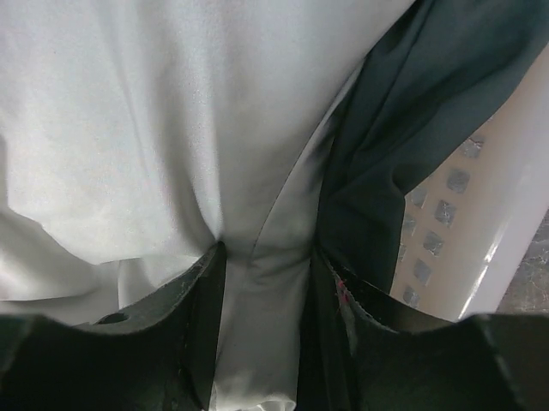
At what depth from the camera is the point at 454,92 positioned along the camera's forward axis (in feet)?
0.350

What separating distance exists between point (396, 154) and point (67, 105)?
0.110m

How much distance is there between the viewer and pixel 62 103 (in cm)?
10.9

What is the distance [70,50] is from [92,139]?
28 millimetres

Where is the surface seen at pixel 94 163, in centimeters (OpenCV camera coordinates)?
(-6.3, -1.5, 11.7)

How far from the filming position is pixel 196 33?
0.310ft

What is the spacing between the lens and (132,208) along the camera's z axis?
0.125 metres

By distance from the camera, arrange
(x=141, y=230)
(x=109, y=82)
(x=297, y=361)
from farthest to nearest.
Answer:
1. (x=297, y=361)
2. (x=141, y=230)
3. (x=109, y=82)

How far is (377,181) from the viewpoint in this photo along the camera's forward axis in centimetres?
11.6

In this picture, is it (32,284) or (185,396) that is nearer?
(185,396)

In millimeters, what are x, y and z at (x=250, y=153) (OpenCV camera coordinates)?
(-8, -18, 116)

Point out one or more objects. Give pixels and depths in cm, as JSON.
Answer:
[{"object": "dark cloth", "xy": [386, 155], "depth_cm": 11.4}, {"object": "white cloth", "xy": [129, 128], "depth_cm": 11.2}]

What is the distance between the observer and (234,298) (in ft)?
0.481

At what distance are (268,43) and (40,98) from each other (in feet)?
0.253

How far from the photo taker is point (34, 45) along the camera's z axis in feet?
0.335

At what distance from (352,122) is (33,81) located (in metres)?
0.105

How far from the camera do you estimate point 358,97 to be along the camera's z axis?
0.108 metres

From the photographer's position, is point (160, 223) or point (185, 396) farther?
point (160, 223)
